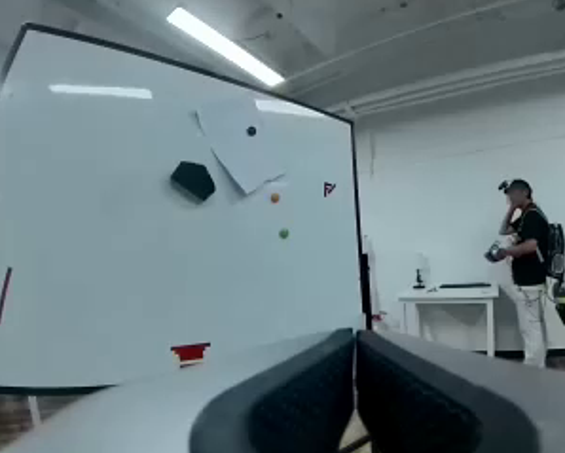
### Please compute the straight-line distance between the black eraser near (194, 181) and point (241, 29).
Looks like 3.15 m.

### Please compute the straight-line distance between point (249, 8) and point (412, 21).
Looks like 1.96 m.

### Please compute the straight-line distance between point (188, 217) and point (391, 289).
Looks like 2.86 m.

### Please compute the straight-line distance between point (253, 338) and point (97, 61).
Looks like 0.91 m.

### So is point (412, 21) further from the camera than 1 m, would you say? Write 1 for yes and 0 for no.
1

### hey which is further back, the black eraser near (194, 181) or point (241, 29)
Point (241, 29) is the more distant one.

